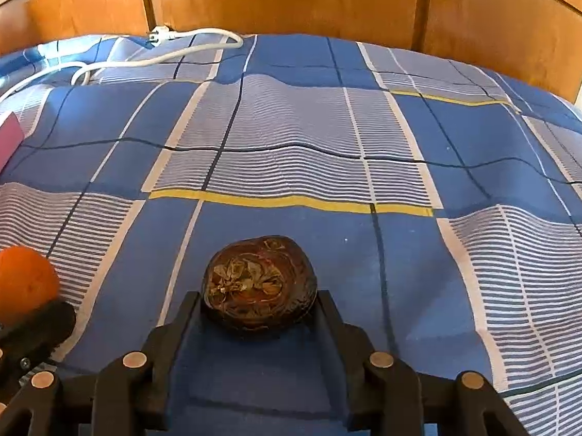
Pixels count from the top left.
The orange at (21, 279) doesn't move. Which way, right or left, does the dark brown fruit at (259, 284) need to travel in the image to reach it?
left
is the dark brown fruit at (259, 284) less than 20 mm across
no
